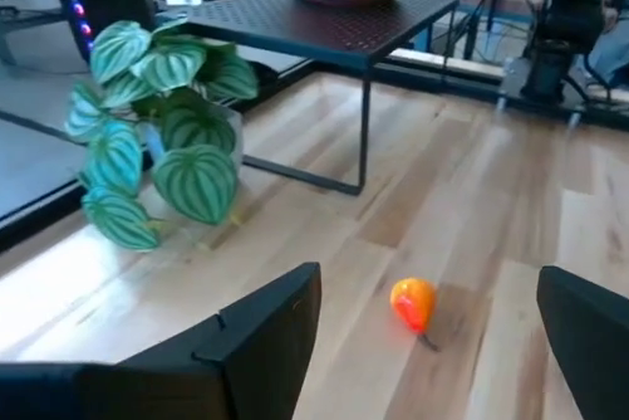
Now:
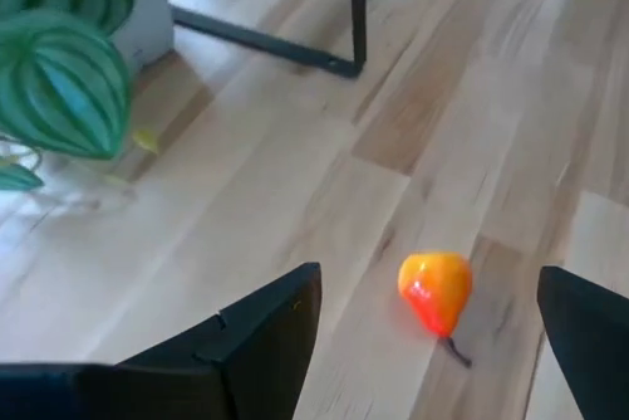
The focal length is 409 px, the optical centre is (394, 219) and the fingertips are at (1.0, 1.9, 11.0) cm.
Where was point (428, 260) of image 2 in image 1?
[410, 283]
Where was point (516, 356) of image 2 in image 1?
[466, 347]
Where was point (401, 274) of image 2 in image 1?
[392, 294]
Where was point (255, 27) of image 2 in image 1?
[292, 165]
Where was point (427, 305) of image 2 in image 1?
[410, 309]
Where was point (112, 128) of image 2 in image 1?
[222, 207]
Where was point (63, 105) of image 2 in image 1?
[201, 191]
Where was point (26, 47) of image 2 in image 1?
[192, 161]
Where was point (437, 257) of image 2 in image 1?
[415, 281]
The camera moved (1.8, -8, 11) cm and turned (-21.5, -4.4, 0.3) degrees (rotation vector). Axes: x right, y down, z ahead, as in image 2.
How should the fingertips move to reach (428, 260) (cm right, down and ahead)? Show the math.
Match in image 1: (410, 283)
Lens distortion: small
Corrected for the turn = (410, 283) rotated by (21.5, 4.4, -0.3) degrees = (442, 127)
Disparity in y = 127 − 260 = -133 px
Pixels from centre = 127 − 219 = -92 px
Depth = (focal length × move down − pixels from centre × move ahead) / disparity = (409 × (-8) − (-92) × 11) / (-133) = (-3272 − (-1012)) / (-133) = -2260 / (-133) = 17.0 cm
Right of the camera = (x − centre x) × depth / focal length = (428 − 394) × 17.0 / 409 = 1.4 cm
Down from the camera = (y − centre y) × depth / focal length = (260 − 219) × 17.0 / 409 = 1.7 cm
Offset = (right, down, depth) − fingertips = (1.4, 1.7, 17.0) − (1.0, 1.9, 11.0) = (0.4, -0.2, 6.0) cm
Between the fingers? no
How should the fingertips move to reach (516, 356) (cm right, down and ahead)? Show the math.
Match in image 1: (466, 347)
Lens distortion: small
Corrected for the turn = (466, 347) rotated by (21.5, 4.4, -0.3) degrees = (496, 190)
Disparity in y = 190 − 356 = -166 px
Pixels from centre = 190 − 219 = -29 px
Depth = (focal length × move down − pixels from centre × move ahead) / disparity = (409 × (-8) − (-29) × 11) / (-166) = (-3272 − (-319)) / (-166) = -2953 / (-166) = 17.8 cm
Right of the camera = (x − centre x) × depth / focal length = (516 − 394) × 17.8 / 409 = 5.3 cm
Down from the camera = (y − centre y) × depth / focal length = (356 − 219) × 17.8 / 409 = 6.0 cm
Offset = (right, down, depth) − fingertips = (5.3, 6.0, 17.8) − (1.0, 1.9, 11.0) = (4.3, 4.1, 6.8) cm
Between the fingers? no
